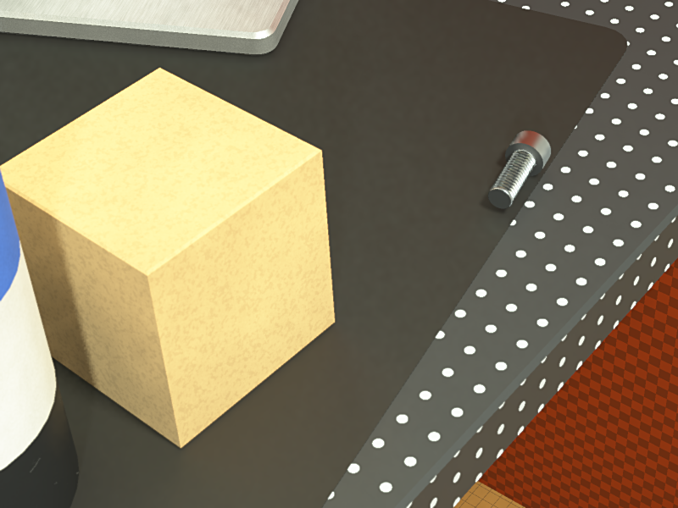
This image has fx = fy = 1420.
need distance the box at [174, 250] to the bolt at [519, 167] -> Close to 17.3 cm.
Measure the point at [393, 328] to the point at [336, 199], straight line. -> Roughly 7.4 cm in a straight line.
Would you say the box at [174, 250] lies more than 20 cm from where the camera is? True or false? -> True
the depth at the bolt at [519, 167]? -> About 53.4 cm from the camera.
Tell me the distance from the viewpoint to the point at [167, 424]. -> The depth is 45.0 cm.
